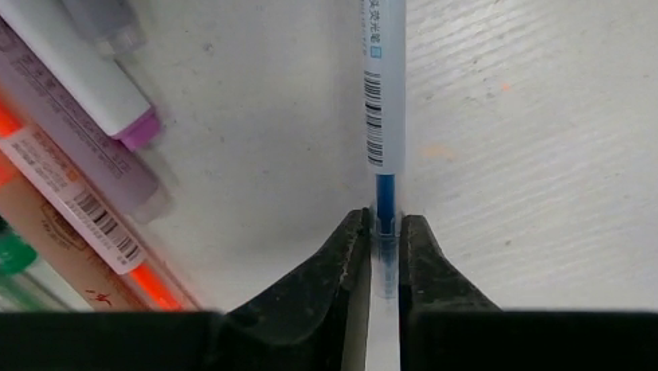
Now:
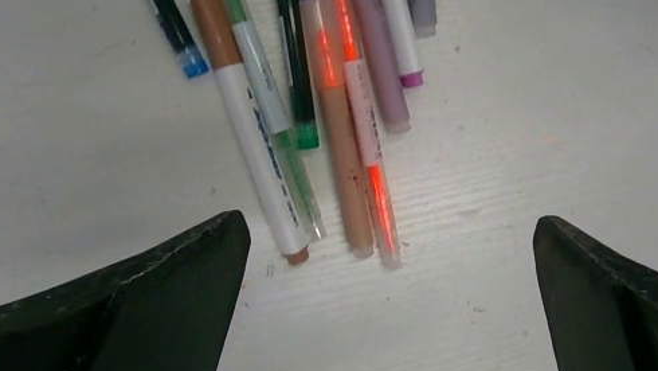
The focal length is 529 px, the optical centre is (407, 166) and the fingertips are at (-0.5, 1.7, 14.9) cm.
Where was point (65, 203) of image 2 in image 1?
out of view
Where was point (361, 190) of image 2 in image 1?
[125, 307]
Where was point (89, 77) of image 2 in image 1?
out of view
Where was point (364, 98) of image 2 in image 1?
[56, 188]
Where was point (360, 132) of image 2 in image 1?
[80, 232]
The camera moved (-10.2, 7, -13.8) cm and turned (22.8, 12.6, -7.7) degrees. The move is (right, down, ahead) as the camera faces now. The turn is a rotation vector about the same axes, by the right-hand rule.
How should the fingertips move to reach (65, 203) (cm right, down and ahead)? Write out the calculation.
Same point in image 1: out of view, so can't triangulate
Estimated depth ~ 21.5 cm
Right of the camera ~ -14.1 cm
Down from the camera ~ 1.5 cm
From the fingertips = (right, down, depth) - fingertips = (-14.1, 1.5, 21.5) - (-0.5, 1.7, 14.9) = (-13.6, -0.2, 6.6) cm
Is that point where the fingertips would close? no
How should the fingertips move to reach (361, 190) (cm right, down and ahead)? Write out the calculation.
Same point in image 1: (125, 307)
Lens distortion: small
Corrected for the turn = (125, 307) rotated by (-22.8, -12.6, 7.7) degrees = (-185, 563)
Parallax in x = -185 - 361 = -546 px
Pixels from centre = -185 - 407 = -592 px
Depth = (focal length * move right - pixels from centre * move ahead) / parallax = (529 * (-10.2) - (-592) * (-13.8)) / (-546) = (-5395.8 - 8169.6) / (-546) = -13565.4 / (-546) = 24.8 cm
Right of the camera = (x - centre x) * depth / focal length = (361 - 407) * 24.8 / 529 = -2.2 cm
Down from the camera = (y - centre y) * depth / focal length = (190 - 166) * 24.8 / 529 = 1.1 cm
From the fingertips = (right, down, depth) - fingertips = (-2.2, 1.1, 24.8) - (-0.5, 1.7, 14.9) = (-1.7, -0.6, 9.9) cm
Is that point where the fingertips would close? no
